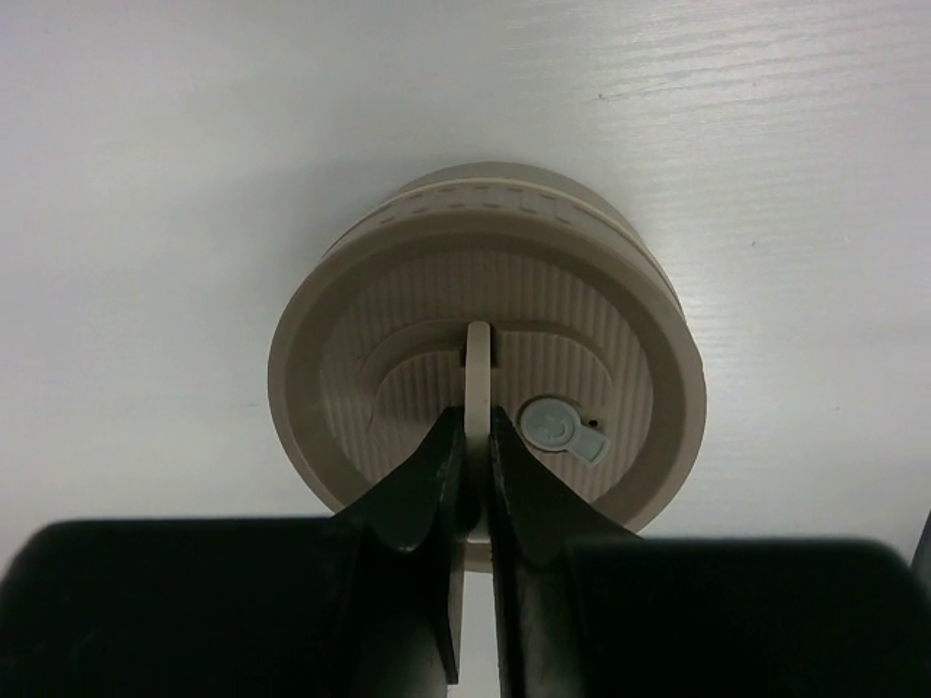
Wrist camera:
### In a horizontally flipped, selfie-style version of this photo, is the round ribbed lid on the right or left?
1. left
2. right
1. left

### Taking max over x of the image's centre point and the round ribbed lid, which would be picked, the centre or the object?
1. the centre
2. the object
2. the object

